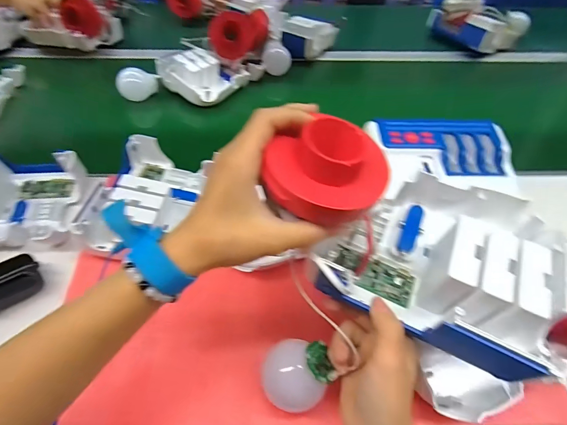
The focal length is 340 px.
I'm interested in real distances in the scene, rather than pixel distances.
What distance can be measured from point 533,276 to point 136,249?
273mm

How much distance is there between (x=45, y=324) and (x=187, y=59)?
1.932ft

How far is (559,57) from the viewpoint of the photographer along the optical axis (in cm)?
93.2

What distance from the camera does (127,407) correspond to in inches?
12.95

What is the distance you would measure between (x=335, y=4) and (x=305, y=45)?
1485mm

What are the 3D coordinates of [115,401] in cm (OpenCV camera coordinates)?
(-16.7, 18.7, 33.2)

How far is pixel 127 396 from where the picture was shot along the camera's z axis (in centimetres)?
33.6

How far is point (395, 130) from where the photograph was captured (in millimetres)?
437

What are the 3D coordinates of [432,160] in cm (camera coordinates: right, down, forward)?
(18.6, -6.5, 43.4)

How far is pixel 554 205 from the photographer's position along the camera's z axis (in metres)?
0.79

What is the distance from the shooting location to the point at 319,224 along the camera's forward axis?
225mm

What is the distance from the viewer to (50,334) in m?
0.21

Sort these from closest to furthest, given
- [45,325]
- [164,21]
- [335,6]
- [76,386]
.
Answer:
1. [45,325]
2. [76,386]
3. [164,21]
4. [335,6]

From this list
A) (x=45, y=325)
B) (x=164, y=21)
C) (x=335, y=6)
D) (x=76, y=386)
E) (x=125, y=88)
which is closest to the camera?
(x=45, y=325)

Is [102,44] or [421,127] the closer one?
[421,127]

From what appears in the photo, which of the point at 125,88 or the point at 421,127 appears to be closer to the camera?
the point at 421,127

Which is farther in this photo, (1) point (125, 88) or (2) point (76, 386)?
(1) point (125, 88)

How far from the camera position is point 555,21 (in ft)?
3.00

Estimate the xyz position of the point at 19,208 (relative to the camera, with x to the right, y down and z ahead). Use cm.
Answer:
(-35.9, -0.5, 45.5)

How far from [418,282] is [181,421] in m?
0.26

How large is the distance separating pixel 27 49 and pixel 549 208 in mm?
1307

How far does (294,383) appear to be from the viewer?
28.9 cm

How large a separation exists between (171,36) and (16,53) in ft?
1.24
